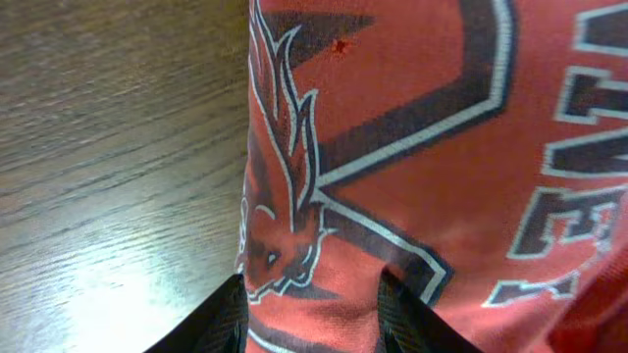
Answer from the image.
the T-shirt at <437, 166> left/right of gripper - right
